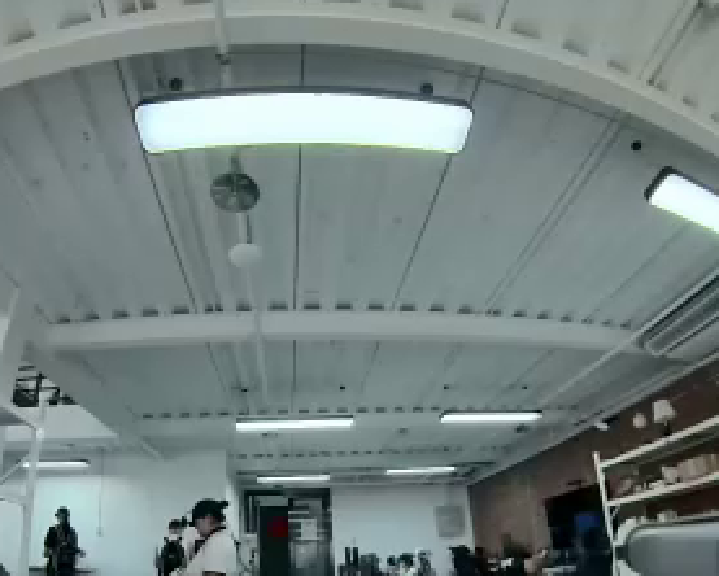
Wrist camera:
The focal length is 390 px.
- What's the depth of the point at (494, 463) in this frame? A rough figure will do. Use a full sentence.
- Relative to the camera, the point at (494, 463) sits at a depth of 513 centimeters.
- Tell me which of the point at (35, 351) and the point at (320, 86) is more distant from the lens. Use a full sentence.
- Depth comparison of the point at (35, 351) and the point at (320, 86): the farther is the point at (35, 351).
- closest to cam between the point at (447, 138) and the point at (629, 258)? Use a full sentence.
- Weighing the point at (447, 138) against the point at (629, 258) for camera distance, the nearer is the point at (447, 138).
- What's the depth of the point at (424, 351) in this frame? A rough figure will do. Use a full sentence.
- The estimated depth of the point at (424, 351) from the camera is 352 centimeters.
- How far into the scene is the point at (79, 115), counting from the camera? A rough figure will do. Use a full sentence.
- In camera coordinates, the point at (79, 115) has a depth of 154 centimeters.
